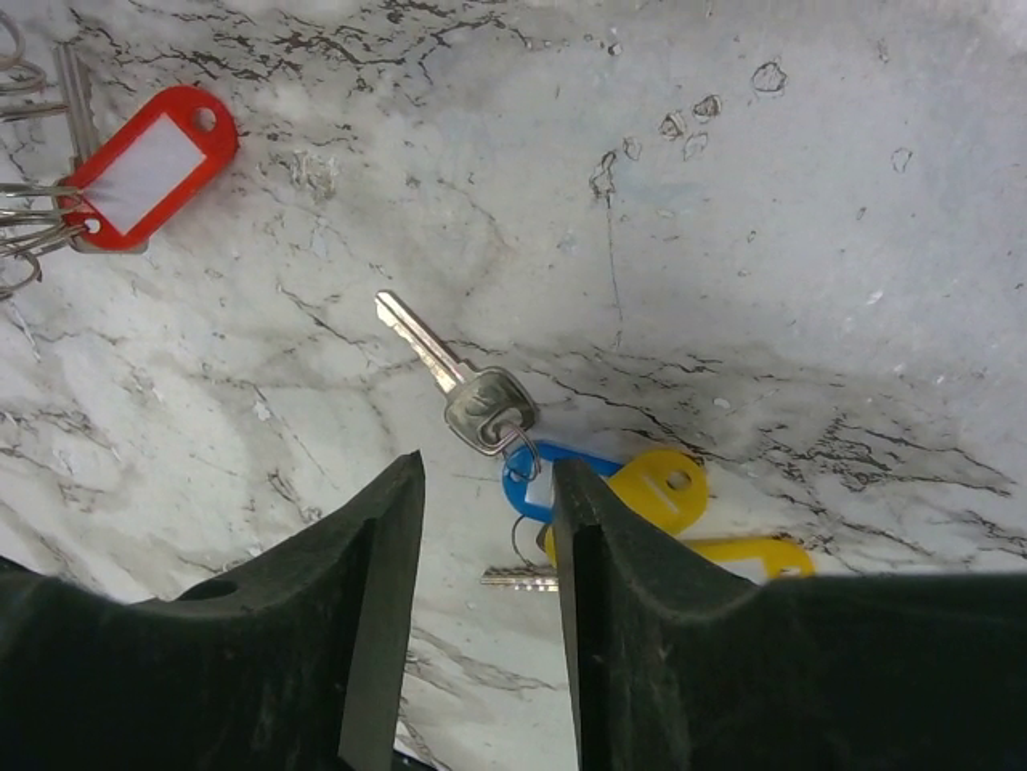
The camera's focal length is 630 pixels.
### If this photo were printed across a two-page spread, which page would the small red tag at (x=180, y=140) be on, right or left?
left

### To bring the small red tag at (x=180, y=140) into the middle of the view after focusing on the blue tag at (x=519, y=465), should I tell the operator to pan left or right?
left

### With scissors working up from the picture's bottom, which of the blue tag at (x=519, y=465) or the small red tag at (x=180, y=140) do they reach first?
the blue tag

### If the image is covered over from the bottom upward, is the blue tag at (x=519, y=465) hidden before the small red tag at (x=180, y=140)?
yes

